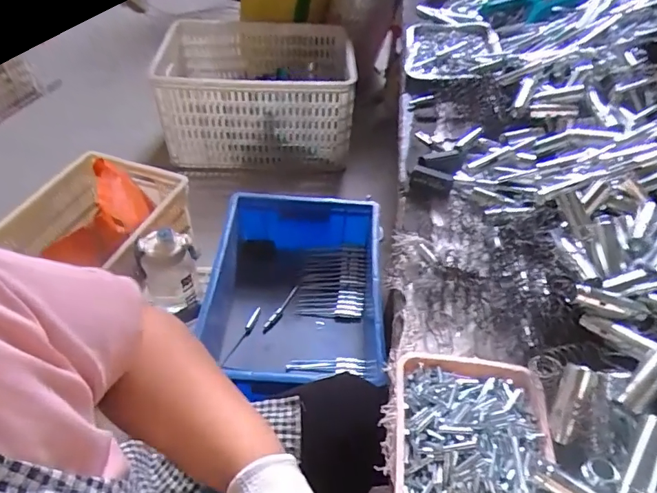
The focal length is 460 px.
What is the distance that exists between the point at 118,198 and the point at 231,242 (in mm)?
371

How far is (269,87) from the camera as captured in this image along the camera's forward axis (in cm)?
137.4

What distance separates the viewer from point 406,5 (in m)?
1.175

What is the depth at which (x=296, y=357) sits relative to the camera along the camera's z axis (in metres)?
0.848

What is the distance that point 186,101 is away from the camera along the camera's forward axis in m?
1.523

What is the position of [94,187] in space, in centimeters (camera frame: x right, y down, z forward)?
(-57.2, -14.4, 112.9)

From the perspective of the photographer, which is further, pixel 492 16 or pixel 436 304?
pixel 492 16

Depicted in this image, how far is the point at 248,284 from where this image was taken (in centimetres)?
93.9

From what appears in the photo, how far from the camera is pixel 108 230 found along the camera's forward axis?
1.017 meters

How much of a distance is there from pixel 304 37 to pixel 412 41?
69.5 cm

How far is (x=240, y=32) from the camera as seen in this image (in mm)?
1586

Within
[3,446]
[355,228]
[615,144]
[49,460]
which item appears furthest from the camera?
[355,228]

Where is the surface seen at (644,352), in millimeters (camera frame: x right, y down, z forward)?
(288, 96, 422)

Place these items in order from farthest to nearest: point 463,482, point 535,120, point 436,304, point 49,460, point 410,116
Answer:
point 410,116, point 535,120, point 436,304, point 463,482, point 49,460

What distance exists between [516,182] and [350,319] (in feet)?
1.337

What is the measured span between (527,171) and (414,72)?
362 millimetres

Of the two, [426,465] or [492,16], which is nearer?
[426,465]

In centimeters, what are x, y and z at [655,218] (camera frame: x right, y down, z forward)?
(36.9, -3.1, 52.2)

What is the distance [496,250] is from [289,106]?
1.014 m

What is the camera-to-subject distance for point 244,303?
91.8 cm

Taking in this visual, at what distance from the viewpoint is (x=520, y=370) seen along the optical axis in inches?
18.10

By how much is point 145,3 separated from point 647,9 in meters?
2.215

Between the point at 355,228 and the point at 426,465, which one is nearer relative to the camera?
the point at 426,465
